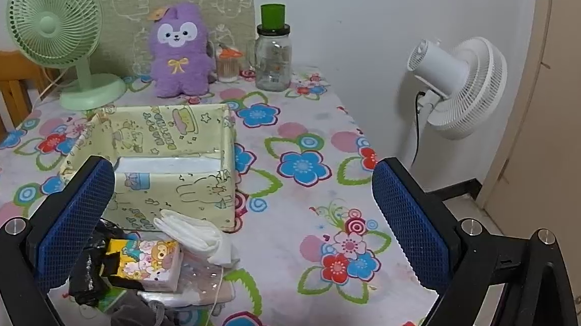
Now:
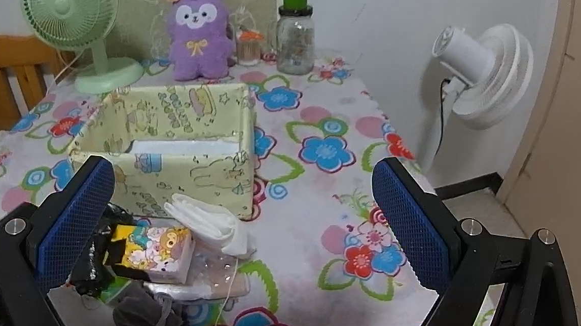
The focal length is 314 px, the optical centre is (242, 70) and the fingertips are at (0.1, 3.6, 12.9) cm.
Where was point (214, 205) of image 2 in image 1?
[199, 219]
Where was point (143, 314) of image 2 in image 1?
[138, 320]
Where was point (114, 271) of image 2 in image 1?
[110, 282]
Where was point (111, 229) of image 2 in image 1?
[106, 242]
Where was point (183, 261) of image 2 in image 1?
[174, 271]
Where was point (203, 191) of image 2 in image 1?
[188, 206]
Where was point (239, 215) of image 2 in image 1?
[222, 228]
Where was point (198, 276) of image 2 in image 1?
[187, 284]
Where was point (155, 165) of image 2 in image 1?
[143, 183]
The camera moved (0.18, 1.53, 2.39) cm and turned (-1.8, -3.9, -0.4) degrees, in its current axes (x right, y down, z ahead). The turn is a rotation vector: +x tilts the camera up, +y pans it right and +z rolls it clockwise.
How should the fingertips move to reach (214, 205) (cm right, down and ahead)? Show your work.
Match in image 1: (199, 219)
Lens distortion: too large to triangulate
Depth by eye ≈ 24.1 cm
Right of the camera ≈ -2.3 cm
Down from the camera ≈ 11.2 cm
Offset = (right, down, depth) - fingertips = (-2.3, 11.2, 24.1) - (0.1, 3.6, 12.9) = (-2.4, 7.6, 11.2) cm
Between the fingers? no
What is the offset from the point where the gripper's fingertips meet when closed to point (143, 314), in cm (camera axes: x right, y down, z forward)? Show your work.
Match in image 1: (138, 320)
Lens distortion: too large to triangulate
Depth by eye ≈ 17.7 cm
Right of the camera ≈ -7.6 cm
Down from the camera ≈ 18.7 cm
Offset = (right, down, depth) - fingertips = (-7.6, 18.7, 17.7) - (0.1, 3.6, 12.9) = (-7.7, 15.1, 4.8) cm
Between the fingers? no
